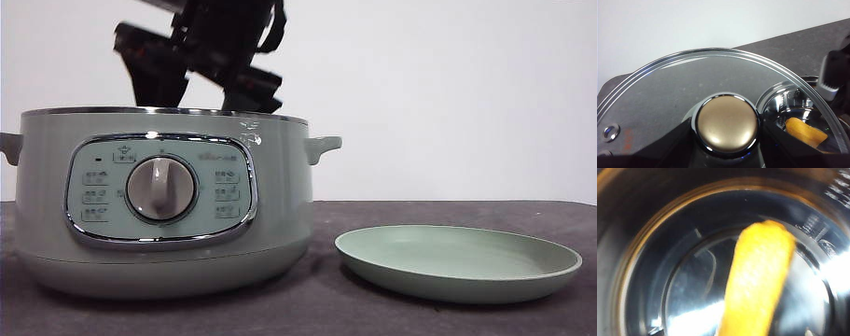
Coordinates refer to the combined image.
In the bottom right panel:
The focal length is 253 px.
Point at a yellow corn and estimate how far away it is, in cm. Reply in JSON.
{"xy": [751, 316], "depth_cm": 15.0}
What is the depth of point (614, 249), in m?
0.166
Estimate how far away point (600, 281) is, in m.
0.165
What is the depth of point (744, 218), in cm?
19.5
